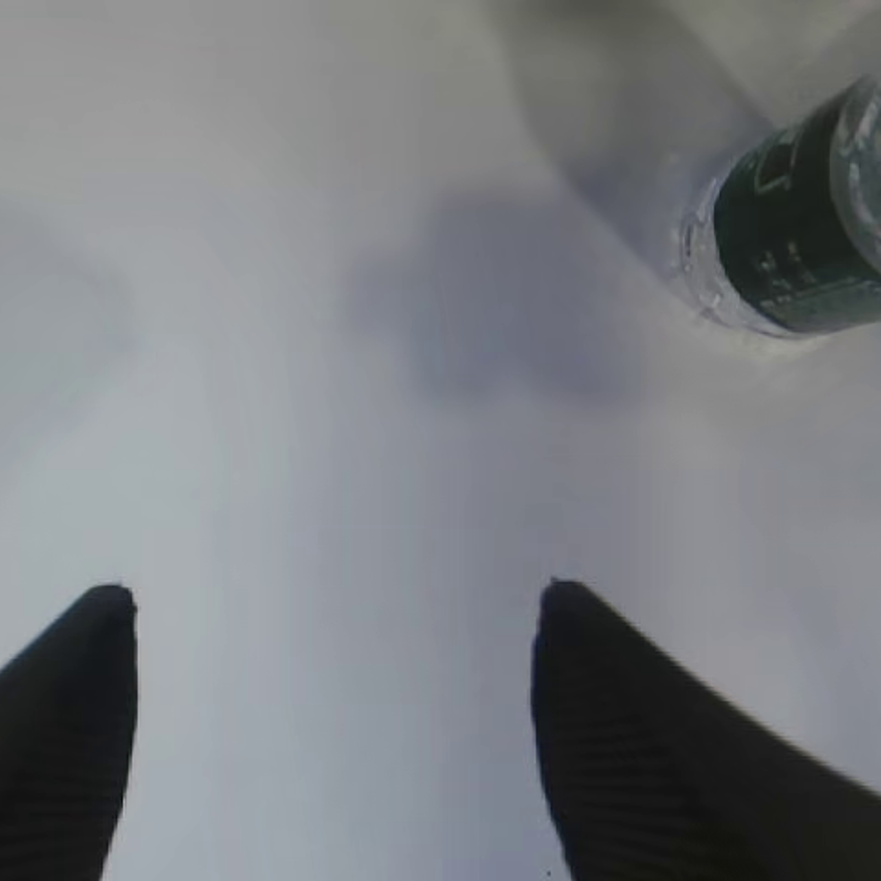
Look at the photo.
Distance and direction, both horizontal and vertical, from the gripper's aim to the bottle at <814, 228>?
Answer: 11.3 cm to the right and 3.6 cm up
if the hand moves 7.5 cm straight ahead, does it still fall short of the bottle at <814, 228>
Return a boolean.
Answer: true
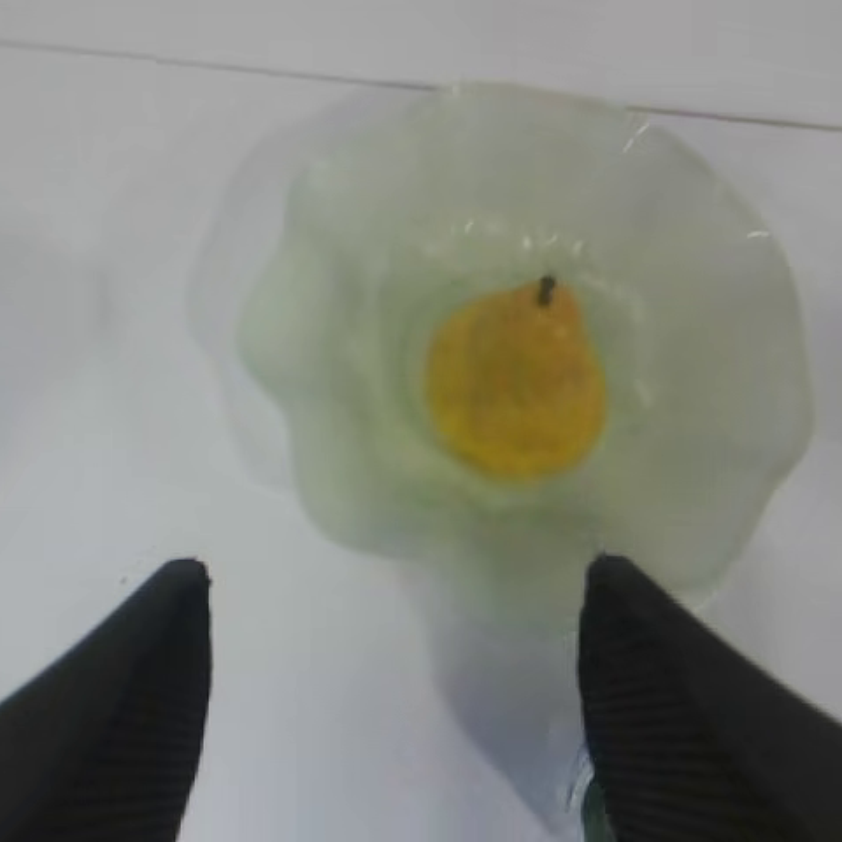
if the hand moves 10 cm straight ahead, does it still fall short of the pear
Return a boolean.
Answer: true
